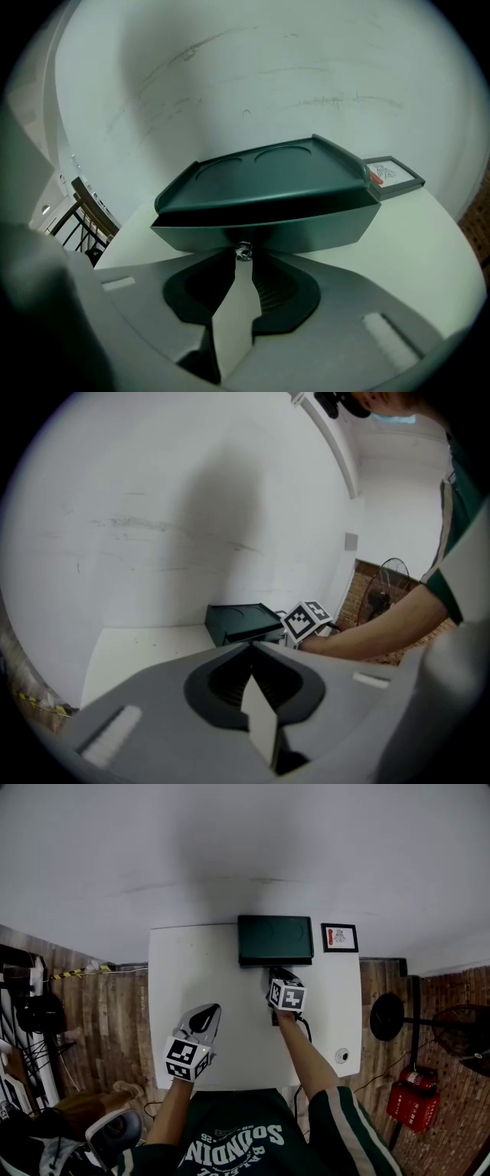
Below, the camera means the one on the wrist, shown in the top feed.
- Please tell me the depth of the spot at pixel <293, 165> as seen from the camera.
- Its depth is about 138 mm.
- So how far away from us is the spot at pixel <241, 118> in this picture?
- The camera is 179 mm from the spot at pixel <241, 118>.
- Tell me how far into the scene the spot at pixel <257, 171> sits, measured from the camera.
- It's 151 mm away.
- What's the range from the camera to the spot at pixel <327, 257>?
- The depth is 119 mm.
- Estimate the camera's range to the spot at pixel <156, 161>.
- It's about 247 mm away.
